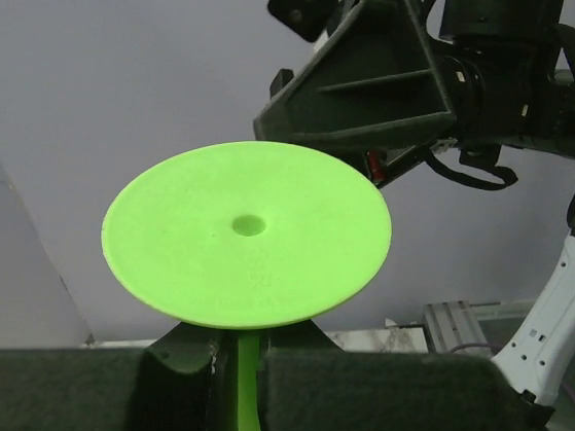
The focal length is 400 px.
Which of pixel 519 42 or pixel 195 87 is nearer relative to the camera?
pixel 519 42

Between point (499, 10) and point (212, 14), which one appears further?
point (212, 14)

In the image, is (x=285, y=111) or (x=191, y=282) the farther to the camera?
(x=285, y=111)

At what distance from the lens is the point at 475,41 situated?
24.1 cm

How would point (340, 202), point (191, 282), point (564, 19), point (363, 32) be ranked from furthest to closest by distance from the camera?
point (564, 19) > point (363, 32) > point (340, 202) > point (191, 282)

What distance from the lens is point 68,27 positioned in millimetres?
594

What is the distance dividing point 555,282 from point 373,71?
393mm

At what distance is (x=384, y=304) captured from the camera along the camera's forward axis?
2.658 feet

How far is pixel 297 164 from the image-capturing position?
0.126 meters

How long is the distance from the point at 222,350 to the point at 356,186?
6.3 cm

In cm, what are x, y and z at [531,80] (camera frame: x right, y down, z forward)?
(15.2, -8.4, 25.6)

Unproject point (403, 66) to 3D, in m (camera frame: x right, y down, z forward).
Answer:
(0.050, -0.065, 0.178)

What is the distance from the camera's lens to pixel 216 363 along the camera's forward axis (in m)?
0.068

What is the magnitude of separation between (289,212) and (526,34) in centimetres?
20.7

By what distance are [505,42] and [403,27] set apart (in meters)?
0.100

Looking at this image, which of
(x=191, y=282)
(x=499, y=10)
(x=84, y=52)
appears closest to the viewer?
(x=191, y=282)

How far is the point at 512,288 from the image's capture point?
772 millimetres

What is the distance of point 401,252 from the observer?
0.749m

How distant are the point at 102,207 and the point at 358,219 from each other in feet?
2.435

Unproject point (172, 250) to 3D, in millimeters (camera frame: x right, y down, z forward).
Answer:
(-29, 9, 100)

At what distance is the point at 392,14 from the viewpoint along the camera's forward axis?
17.9cm

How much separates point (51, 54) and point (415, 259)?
0.703 meters

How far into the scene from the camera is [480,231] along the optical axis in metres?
0.717
